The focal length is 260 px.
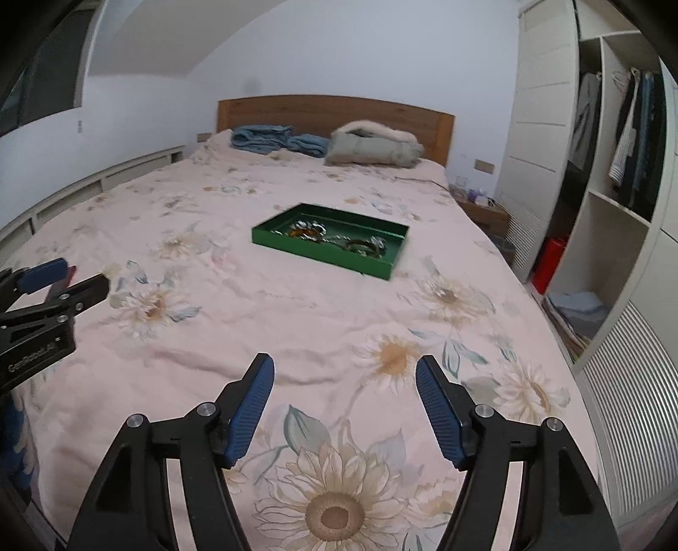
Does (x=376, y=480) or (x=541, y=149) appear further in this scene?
(x=541, y=149)

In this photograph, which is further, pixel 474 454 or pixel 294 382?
pixel 294 382

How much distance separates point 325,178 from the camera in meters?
1.12

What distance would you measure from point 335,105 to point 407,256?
1643 millimetres

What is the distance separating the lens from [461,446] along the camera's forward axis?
0.197 feet

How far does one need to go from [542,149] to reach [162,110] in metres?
2.88

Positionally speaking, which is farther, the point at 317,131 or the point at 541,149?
the point at 317,131

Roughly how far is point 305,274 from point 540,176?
158.6 centimetres

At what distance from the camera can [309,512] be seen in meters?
0.16

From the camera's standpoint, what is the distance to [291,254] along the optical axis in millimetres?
500

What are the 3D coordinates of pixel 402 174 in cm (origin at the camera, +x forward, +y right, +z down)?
(131.7, 32.0, -62.7)

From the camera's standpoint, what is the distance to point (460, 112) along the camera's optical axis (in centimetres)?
147.1

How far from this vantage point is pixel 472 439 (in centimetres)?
6.1

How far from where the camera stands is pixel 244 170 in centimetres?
118.5

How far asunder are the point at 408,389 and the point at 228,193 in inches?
33.91

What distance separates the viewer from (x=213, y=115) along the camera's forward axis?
5.519ft

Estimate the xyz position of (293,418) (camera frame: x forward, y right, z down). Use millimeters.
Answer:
(237, -51, 130)
